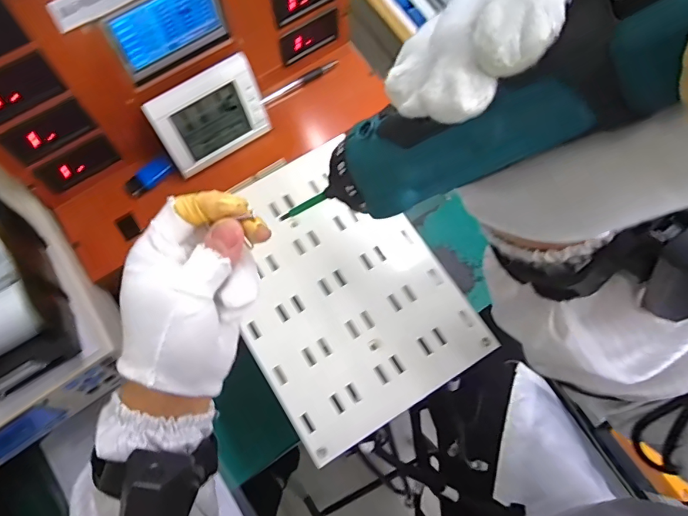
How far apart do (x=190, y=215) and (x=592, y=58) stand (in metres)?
0.204

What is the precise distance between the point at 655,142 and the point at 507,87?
0.045 m

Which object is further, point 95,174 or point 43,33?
point 95,174

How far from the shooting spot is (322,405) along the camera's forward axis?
348 mm

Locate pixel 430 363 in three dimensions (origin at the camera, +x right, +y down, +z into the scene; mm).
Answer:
(69, 86, 365)

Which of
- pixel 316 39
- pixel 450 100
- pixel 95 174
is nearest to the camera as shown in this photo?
pixel 450 100

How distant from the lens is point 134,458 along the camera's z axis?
22.0 centimetres

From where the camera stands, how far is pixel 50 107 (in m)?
0.380

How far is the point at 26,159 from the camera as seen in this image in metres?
0.395

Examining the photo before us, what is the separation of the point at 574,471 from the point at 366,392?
1.141 feet

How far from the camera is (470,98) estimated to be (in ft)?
0.449

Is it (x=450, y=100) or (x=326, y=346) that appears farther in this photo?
(x=326, y=346)

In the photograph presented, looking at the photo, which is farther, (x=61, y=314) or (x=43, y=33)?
(x=61, y=314)

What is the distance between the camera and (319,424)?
0.344m

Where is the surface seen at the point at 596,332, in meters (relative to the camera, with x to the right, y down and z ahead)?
(0.133, 0.040, 0.248)

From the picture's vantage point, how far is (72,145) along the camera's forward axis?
1.378 feet

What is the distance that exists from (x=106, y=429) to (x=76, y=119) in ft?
1.023

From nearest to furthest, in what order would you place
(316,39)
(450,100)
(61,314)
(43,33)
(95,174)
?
(450,100) → (43,33) → (61,314) → (95,174) → (316,39)

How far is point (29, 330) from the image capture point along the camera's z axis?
0.350 metres

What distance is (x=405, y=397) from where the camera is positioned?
0.355m

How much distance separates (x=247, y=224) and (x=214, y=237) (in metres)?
0.020

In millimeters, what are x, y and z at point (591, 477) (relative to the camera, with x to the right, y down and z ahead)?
(289, 259, 546)

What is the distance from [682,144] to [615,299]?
0.391 ft
